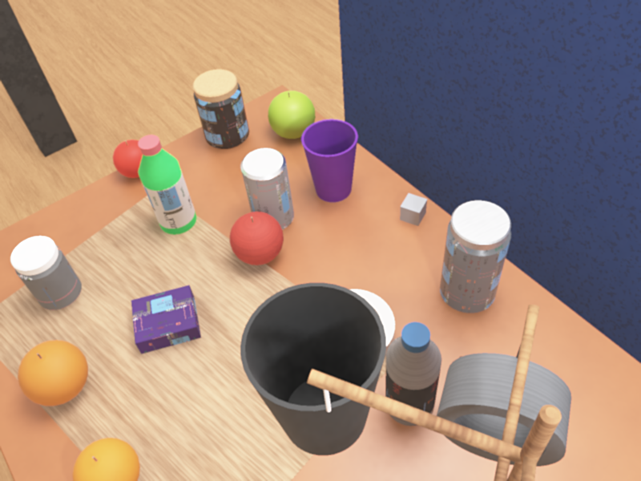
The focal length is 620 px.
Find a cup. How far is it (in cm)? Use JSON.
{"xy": [331, 167], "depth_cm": 92.2}
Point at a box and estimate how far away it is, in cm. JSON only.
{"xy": [165, 319], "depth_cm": 83.7}
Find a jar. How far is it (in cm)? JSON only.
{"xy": [221, 109], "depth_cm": 102.2}
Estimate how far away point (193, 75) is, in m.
2.765
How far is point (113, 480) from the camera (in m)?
0.675
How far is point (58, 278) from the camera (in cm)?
85.3
